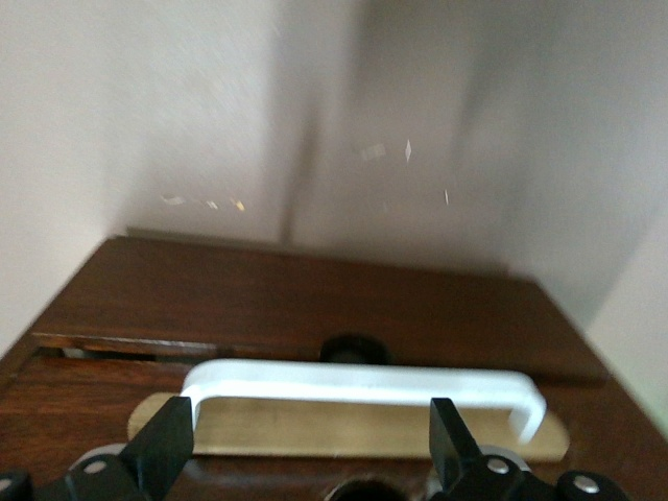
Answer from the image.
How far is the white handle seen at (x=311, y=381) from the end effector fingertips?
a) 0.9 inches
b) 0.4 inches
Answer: b
